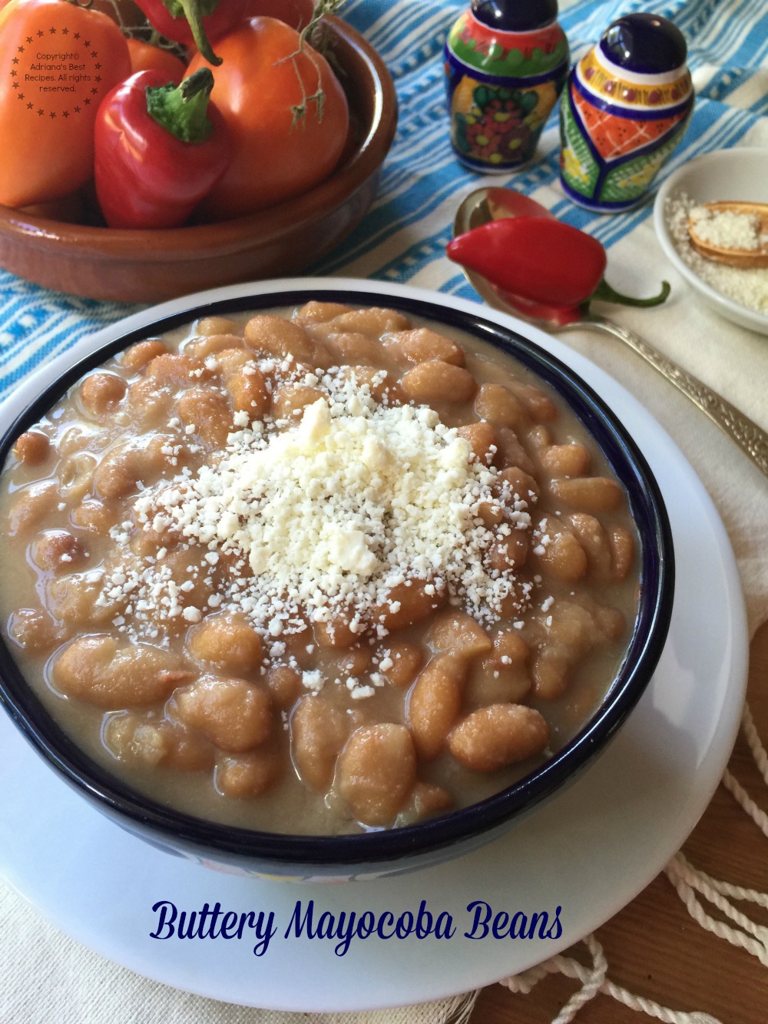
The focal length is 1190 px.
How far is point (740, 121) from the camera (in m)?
0.413
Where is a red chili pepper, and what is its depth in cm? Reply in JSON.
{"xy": [542, 263], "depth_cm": 34.3}
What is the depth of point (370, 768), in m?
0.220
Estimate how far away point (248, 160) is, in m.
0.319
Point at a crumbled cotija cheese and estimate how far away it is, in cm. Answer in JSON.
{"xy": [343, 509], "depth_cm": 23.9}
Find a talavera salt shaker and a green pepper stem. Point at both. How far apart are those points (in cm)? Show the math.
Talavera salt shaker: at (624, 113), depth: about 35.5 cm
Green pepper stem: at (628, 299), depth: about 34.9 cm
Offset in the image plane: about 5.7 cm
Depth offset = 35.5 - 34.9 = 0.6 cm
Distance = sqrt(offset in the image plane^2 + depth offset^2) = sqrt(5.7^2 + 0.6^2) = 5.7 cm
